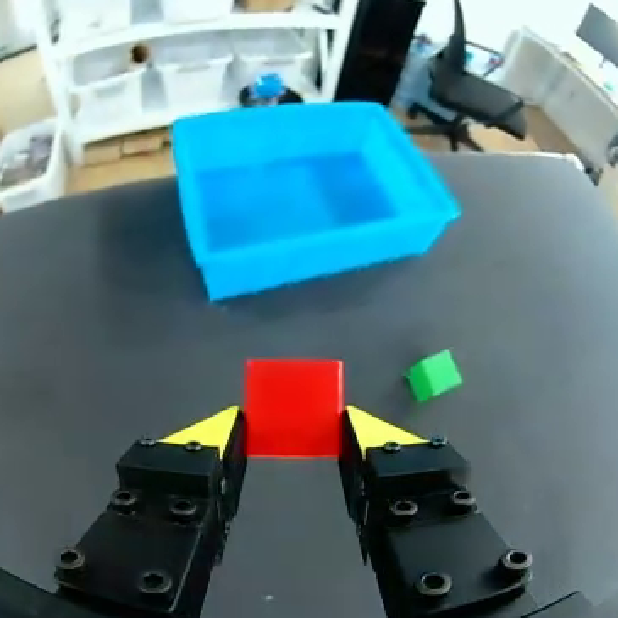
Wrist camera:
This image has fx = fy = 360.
The estimated width of the red cube is 3 cm.
The camera is separated from the blue box by 28 cm.
The straight-line distance between the blue box at (312,251) and the red cube at (293,407) is 18 cm.
